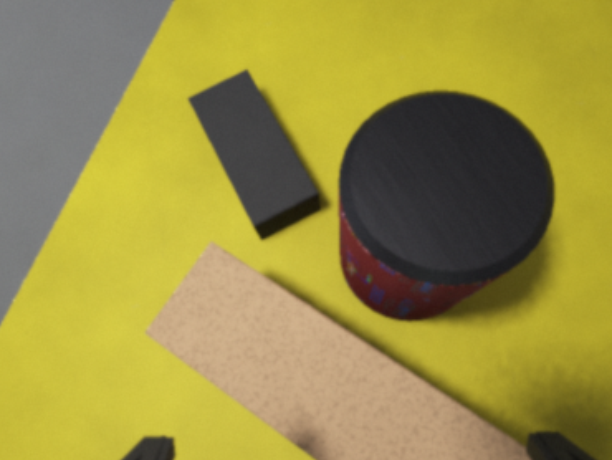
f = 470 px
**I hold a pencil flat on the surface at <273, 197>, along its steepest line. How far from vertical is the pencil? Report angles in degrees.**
90

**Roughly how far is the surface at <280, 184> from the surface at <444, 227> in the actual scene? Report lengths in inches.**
4.6

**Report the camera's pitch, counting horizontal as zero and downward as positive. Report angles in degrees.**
72

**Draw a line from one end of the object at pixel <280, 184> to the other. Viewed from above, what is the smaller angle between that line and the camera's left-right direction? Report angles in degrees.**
63

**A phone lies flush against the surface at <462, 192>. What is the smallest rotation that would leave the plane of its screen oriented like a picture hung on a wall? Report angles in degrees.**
90

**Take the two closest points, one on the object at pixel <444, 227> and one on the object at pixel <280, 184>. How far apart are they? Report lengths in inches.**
0.7

